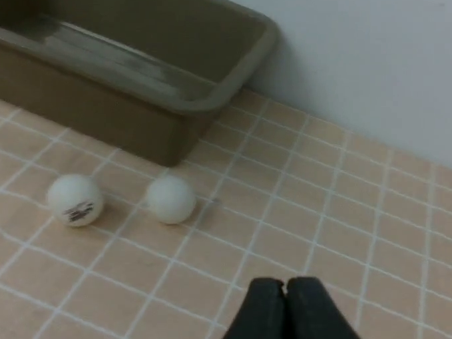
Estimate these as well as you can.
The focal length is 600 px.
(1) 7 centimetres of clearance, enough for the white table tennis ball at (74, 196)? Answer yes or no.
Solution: yes
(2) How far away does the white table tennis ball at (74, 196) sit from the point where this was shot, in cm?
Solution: about 43.6 centimetres
